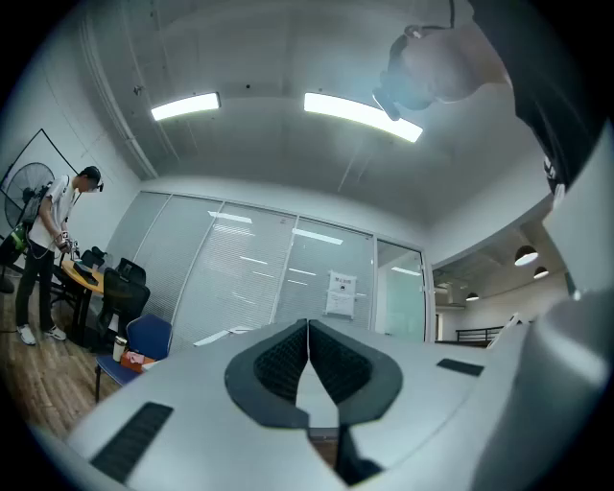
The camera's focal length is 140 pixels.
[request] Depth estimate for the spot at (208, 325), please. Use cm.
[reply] 143.2 centimeters
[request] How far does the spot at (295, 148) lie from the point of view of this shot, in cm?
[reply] 248.1 centimeters
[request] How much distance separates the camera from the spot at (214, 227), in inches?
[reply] 77.4 inches
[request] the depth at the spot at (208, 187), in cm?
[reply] 227.0 centimeters
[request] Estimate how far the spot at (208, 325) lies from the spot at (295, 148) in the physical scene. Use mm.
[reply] 3199 millimeters
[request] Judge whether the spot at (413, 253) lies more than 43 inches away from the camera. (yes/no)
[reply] yes
